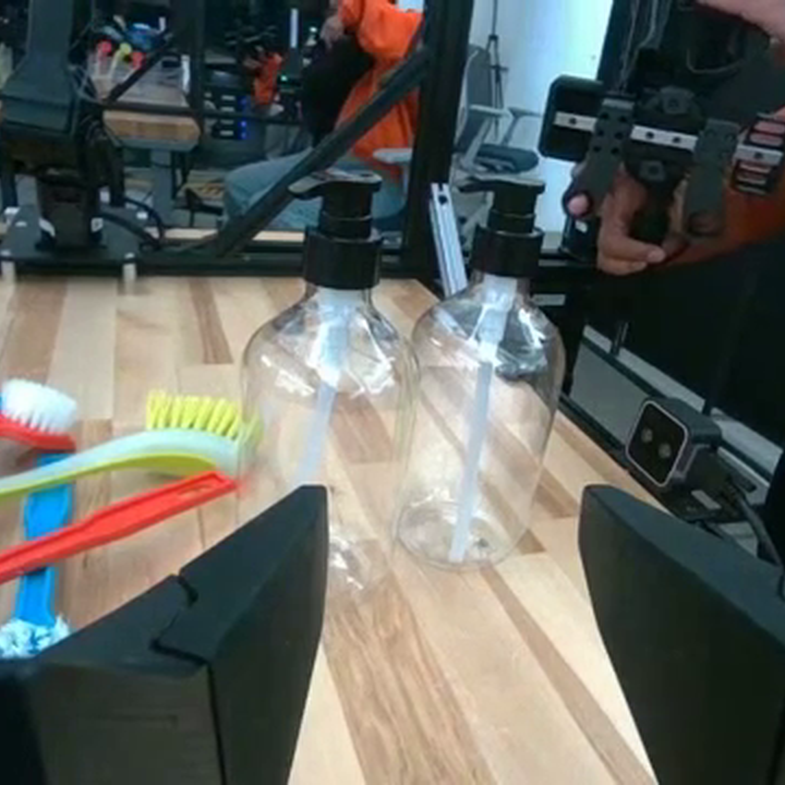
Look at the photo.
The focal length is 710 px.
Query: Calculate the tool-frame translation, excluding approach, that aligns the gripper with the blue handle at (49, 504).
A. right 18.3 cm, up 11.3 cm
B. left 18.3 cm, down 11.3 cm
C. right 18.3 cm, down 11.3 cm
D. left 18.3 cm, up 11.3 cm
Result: B.
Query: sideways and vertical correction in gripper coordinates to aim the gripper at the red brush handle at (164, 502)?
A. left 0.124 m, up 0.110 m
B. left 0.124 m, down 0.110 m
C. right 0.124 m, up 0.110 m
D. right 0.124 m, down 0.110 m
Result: B.
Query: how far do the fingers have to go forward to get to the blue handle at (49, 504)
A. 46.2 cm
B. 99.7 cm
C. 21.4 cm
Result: C.
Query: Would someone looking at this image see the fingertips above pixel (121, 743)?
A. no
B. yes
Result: B.
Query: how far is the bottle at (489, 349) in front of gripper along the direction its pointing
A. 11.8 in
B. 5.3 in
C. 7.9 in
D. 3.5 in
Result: C.
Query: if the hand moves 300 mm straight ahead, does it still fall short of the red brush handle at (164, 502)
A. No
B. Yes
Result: A.
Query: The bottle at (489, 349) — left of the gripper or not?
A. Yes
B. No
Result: B.
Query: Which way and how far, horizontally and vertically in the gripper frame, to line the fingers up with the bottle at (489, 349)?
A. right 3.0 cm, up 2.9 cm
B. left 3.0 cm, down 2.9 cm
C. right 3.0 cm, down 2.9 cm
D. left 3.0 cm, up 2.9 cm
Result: C.
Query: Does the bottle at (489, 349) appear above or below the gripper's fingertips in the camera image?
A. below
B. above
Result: B.
